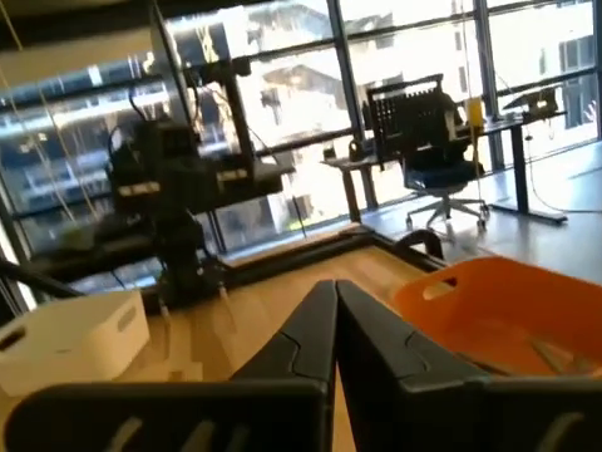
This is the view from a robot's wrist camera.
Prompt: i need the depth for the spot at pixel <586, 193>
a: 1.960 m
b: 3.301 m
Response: b

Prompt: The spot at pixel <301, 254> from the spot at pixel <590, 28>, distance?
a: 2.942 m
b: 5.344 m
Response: b

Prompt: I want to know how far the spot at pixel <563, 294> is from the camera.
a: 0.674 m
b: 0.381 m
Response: b

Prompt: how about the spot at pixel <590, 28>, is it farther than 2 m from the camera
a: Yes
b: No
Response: a

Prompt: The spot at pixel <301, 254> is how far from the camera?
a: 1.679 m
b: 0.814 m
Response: b

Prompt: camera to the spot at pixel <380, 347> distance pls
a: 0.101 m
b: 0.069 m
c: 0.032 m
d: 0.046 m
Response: b

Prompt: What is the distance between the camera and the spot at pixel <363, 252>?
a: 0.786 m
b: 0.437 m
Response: a

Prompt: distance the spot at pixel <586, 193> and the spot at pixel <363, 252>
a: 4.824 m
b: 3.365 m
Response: b

